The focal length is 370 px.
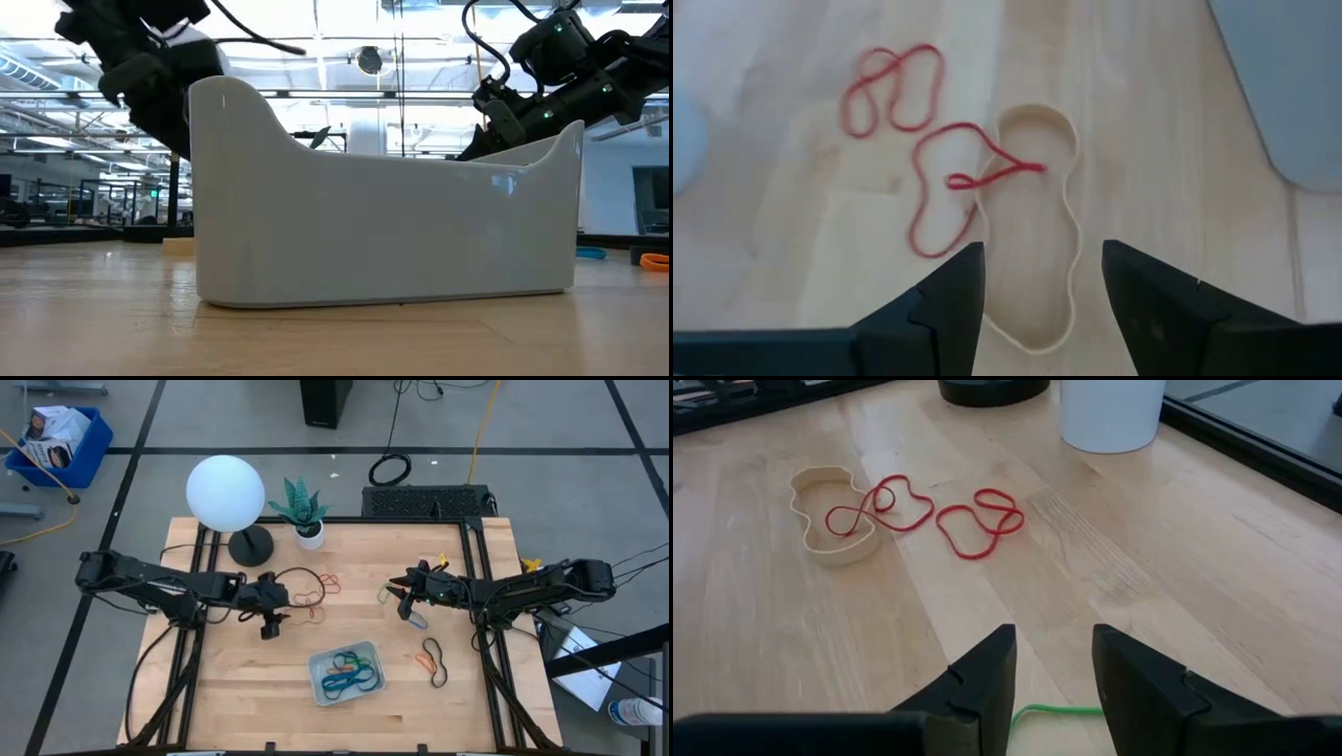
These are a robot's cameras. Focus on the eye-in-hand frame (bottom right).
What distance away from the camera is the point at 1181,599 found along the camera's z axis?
0.229 m

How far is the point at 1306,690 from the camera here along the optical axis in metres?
0.181

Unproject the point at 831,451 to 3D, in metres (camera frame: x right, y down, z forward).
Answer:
(-0.196, -0.131, 0.417)

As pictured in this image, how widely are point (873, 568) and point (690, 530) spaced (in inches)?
7.72

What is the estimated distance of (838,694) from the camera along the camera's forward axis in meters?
0.208

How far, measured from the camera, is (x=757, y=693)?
21.4cm

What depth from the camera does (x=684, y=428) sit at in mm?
490

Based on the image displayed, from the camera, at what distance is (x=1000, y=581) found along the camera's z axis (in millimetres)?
255

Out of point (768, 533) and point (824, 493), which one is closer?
point (768, 533)

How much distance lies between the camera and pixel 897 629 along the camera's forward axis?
23.6 centimetres

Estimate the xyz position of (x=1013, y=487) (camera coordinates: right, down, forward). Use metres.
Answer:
(0.006, -0.072, 0.332)

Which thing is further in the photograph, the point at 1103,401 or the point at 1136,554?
the point at 1103,401

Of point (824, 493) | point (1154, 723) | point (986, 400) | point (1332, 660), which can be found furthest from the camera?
point (986, 400)

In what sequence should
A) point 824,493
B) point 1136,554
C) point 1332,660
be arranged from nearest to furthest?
point 1332,660 → point 1136,554 → point 824,493

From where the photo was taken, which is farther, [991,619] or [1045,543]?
[1045,543]

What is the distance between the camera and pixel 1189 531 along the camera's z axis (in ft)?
0.886

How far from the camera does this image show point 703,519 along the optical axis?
0.347 meters

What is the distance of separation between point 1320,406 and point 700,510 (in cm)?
280.6

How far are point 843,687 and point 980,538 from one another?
0.141m

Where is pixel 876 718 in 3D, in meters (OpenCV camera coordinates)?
(-0.013, 0.015, 0.036)

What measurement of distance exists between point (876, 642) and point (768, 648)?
0.230ft

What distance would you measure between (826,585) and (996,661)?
0.757 feet

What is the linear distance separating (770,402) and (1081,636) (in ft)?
1.765
